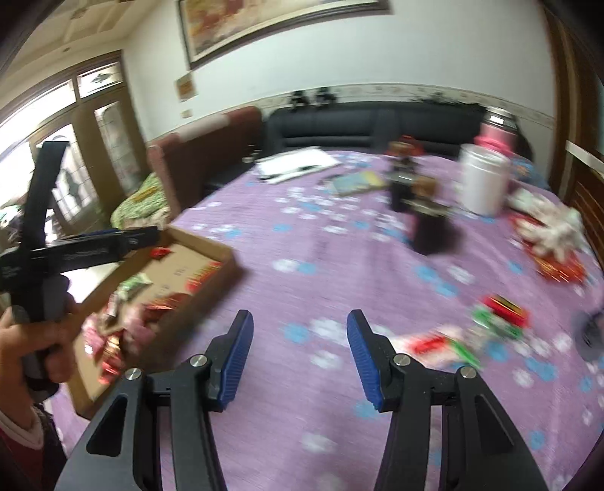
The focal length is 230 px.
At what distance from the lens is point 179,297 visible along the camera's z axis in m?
0.26

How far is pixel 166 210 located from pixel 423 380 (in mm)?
1853

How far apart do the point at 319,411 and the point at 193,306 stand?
176 mm

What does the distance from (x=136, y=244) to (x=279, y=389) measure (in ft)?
0.57

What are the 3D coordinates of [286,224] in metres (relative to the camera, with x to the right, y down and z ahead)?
(-0.023, -0.047, 0.377)

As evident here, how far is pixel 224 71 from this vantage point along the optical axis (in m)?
1.52

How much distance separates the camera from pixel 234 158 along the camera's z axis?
152.4 cm

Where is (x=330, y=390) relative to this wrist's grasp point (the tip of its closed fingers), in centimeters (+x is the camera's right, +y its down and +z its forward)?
(2.4, 7.9, 4.1)

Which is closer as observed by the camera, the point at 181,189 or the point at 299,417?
the point at 299,417

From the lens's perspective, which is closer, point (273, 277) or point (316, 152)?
point (273, 277)

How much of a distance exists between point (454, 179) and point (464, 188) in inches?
4.40

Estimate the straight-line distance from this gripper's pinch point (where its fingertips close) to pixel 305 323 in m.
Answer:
0.11

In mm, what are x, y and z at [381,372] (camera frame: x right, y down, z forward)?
(27, 40, 67)

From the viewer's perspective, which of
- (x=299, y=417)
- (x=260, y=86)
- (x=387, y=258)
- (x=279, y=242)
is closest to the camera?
(x=299, y=417)

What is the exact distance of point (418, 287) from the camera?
0.23m

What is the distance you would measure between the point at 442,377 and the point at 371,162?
1.768ft

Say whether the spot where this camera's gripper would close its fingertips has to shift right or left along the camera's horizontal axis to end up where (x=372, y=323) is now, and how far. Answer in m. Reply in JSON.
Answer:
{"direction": "right", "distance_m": 0.069}

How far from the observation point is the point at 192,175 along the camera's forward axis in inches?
50.42

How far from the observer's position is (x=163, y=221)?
1453mm

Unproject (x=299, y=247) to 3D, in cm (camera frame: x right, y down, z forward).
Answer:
(-0.1, -0.9, 32.4)

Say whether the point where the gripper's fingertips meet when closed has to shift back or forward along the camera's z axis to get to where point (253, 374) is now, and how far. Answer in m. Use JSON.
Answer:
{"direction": "forward", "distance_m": 0.064}

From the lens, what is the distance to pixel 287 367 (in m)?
0.19

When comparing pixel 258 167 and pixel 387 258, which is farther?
pixel 258 167

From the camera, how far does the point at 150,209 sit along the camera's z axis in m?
1.58

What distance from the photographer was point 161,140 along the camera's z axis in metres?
1.06

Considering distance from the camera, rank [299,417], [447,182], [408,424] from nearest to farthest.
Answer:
[408,424] < [299,417] < [447,182]

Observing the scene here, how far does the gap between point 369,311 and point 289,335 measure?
85 millimetres
